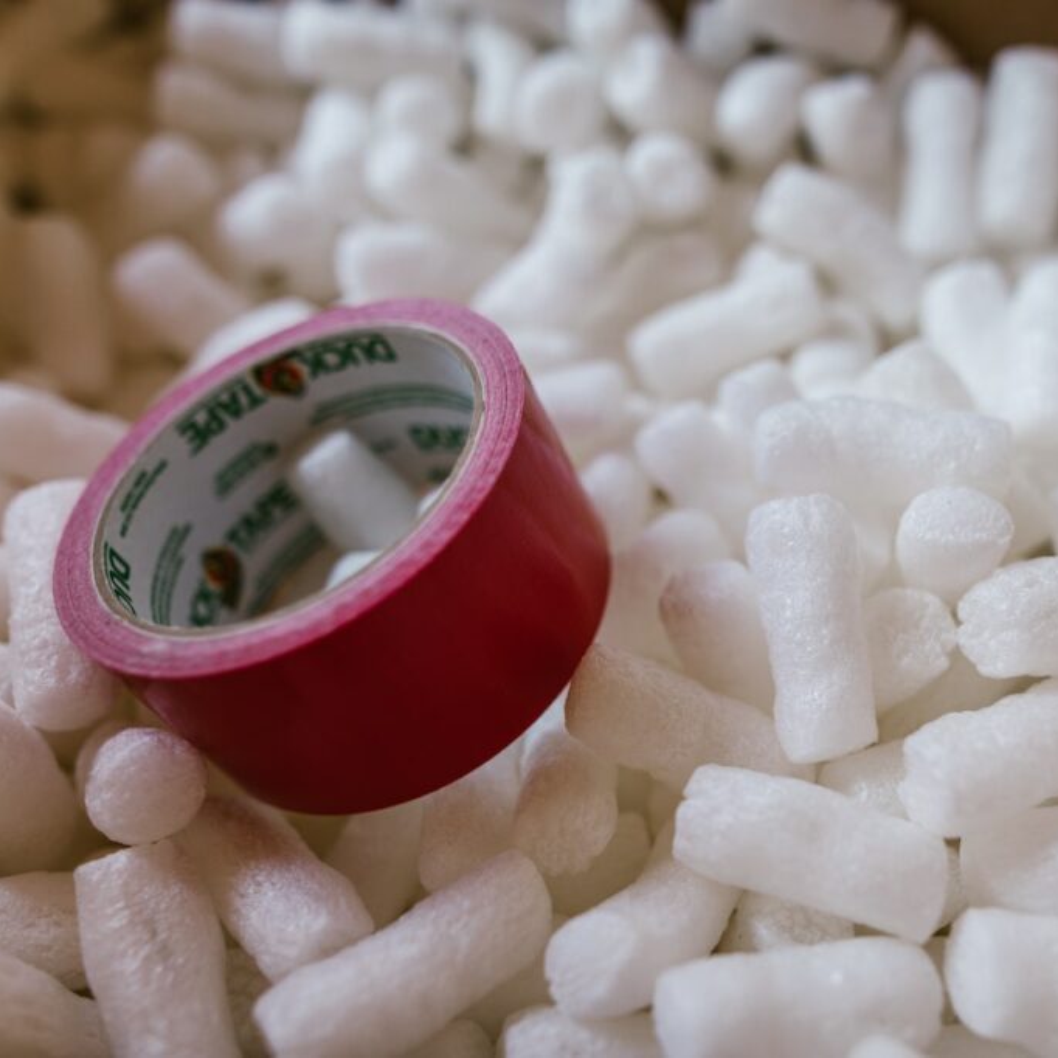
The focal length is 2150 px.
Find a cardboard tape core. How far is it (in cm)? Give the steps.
Pixel: (242, 453)
Opposite edges: (101, 596), (452, 342)
Size in pixels = sqrt((452 - 101)**2 + (596 - 342)**2) = 433 px
Physical size ~ 8.0 cm
Depth = focal length * physical size / size in pixels = 2150 * 8.0 / 433 = 39.7 cm
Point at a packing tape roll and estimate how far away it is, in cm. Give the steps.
Pixel: (376, 630)
Opposite edges: (70, 630), (585, 501)
Size in pixels = sqrt((585 - 70)**2 + (630 - 501)**2) = 531 px
Physical size ~ 9.0 cm
Depth = focal length * physical size / size in pixels = 2150 * 9.0 / 531 = 36.4 cm
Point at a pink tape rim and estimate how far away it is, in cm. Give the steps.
Pixel: (338, 601)
Opposite edges: (78, 643), (520, 362)
Size in pixels = sqrt((520 - 78)**2 + (643 - 362)**2) = 524 px
Physical size ~ 8.6 cm
Depth = focal length * physical size / size in pixels = 2150 * 8.6 / 524 = 35.3 cm
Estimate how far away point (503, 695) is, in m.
0.361
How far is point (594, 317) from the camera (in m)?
0.463
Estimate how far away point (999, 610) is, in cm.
35.7
